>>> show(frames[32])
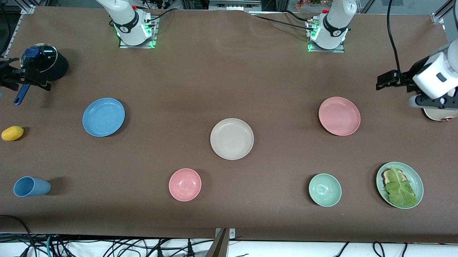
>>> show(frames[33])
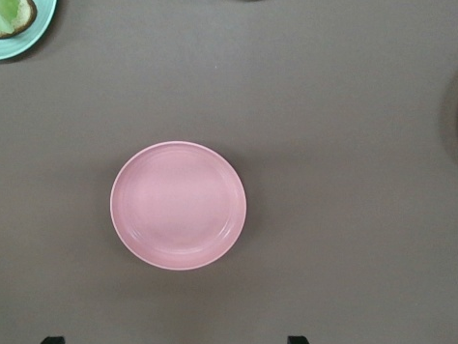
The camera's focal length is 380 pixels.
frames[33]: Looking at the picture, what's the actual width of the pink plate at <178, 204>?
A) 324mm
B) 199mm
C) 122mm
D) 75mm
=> B
